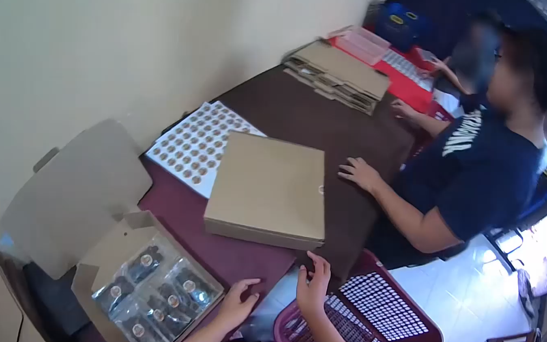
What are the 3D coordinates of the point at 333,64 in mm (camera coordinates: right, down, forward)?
(299, -536, 1144)

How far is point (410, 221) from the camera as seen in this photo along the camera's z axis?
53.4 cm

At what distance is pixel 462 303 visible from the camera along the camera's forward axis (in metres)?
1.383

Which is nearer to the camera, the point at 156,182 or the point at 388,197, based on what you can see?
the point at 388,197

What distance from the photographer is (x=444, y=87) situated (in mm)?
1483

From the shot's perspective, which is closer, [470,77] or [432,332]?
[432,332]

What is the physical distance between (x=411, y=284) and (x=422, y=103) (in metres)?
1.300

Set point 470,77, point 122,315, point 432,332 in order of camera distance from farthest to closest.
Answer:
point 470,77
point 432,332
point 122,315

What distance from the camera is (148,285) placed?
56.6 centimetres

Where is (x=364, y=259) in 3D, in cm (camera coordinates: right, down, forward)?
(29.8, 28.5, 73.1)

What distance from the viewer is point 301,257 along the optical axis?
2.329ft

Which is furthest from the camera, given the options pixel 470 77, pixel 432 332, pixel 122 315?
pixel 470 77

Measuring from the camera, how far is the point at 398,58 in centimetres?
169.8

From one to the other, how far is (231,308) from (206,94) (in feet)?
2.730

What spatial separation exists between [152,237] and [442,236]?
0.802 m

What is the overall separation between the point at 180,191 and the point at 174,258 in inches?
8.24

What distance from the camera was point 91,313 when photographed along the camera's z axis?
47.1cm

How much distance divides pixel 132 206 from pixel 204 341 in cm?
51.6

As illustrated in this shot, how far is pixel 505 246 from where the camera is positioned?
1.602m

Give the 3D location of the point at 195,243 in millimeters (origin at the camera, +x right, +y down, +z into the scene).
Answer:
(-228, 211, 682)

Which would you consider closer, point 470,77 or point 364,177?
point 364,177

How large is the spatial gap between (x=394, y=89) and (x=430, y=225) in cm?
107.6

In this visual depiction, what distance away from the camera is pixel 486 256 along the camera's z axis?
1.667 m
